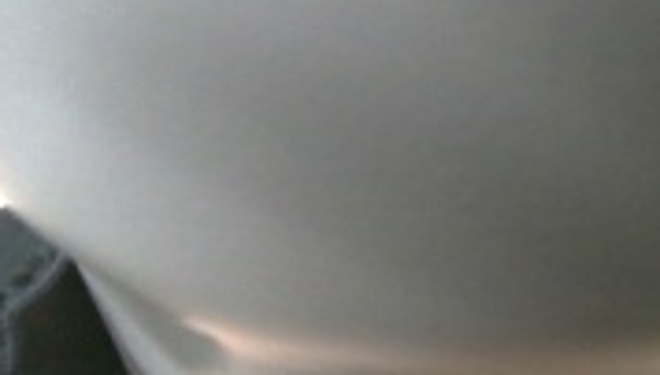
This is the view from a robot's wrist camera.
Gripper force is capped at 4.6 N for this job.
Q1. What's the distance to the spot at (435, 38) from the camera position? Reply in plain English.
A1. Around 3.9 centimeters.

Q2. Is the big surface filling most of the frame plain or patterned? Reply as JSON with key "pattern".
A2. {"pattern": "plain"}

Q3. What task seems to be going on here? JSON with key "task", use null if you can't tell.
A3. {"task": null}

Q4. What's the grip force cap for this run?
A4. 4.6 N

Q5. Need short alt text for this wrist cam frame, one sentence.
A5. A blurry close-up of a smooth grey surface, with something dark in the lower left corner.

